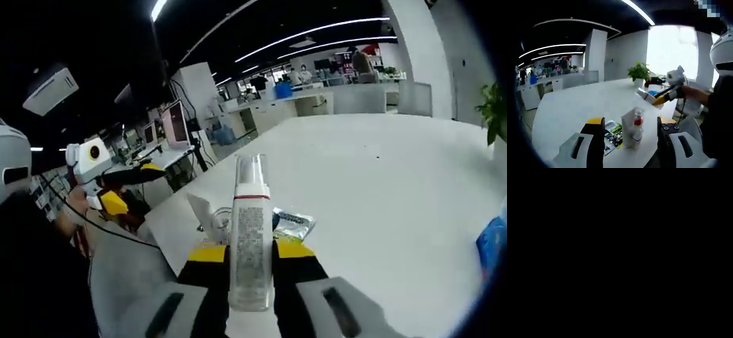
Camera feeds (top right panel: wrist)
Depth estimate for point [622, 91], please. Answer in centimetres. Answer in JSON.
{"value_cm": 86.1}
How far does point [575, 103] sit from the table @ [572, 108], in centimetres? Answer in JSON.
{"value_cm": 8.6}
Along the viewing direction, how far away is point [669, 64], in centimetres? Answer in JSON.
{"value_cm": 192.2}
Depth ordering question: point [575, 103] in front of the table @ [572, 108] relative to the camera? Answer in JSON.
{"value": false}
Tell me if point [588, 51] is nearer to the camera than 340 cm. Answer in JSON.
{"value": true}
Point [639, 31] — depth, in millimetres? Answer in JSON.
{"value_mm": 2213}
